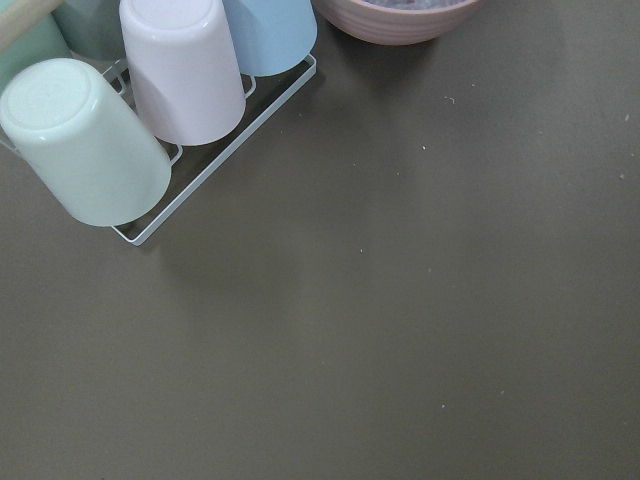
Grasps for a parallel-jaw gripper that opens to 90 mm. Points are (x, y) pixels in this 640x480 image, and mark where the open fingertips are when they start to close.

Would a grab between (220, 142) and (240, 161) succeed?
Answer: Yes

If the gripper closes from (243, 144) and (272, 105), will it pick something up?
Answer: No

